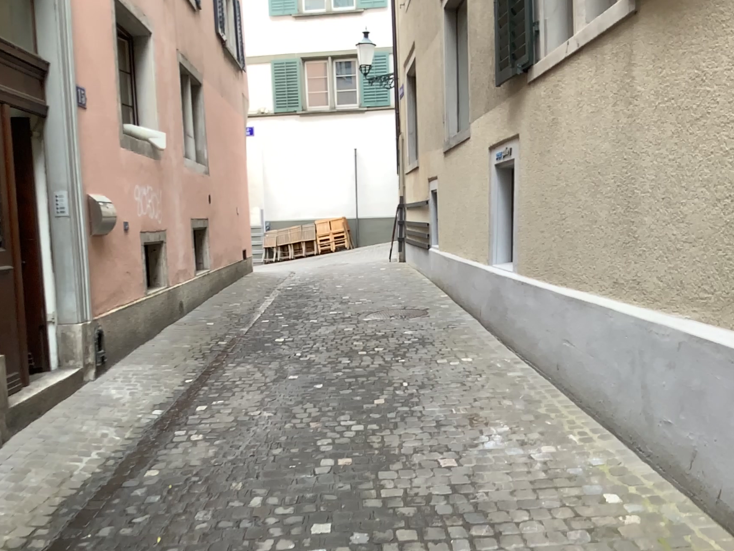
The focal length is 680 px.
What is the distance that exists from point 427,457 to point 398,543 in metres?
0.91

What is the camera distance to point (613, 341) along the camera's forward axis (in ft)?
12.6

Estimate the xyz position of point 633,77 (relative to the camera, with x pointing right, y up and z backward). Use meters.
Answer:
(1.39, 1.03, -3.61)

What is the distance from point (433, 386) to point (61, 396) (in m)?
2.67

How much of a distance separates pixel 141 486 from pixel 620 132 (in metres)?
3.19

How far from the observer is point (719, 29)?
2.83 metres

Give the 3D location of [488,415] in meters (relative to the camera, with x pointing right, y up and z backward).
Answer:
(0.77, -0.88, -4.30)

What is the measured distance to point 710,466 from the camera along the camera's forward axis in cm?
288

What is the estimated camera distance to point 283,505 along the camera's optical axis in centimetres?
321

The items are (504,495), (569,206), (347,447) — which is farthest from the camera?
(569,206)

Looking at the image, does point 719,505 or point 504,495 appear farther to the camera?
point 504,495

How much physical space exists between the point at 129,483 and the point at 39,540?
628 mm

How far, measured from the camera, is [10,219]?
4426 millimetres

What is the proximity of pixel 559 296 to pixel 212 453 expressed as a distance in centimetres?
255

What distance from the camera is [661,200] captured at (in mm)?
3319

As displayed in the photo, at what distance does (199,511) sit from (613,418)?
2.29 meters

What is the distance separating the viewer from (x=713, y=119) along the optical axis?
9.46 feet

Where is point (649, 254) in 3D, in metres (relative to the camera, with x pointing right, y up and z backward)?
(1.43, 0.10, -3.48)

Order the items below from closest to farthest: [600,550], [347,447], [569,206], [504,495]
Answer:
1. [600,550]
2. [504,495]
3. [347,447]
4. [569,206]

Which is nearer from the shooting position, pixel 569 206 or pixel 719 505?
pixel 719 505

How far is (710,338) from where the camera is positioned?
2919 millimetres

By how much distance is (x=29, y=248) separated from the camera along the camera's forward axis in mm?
4738
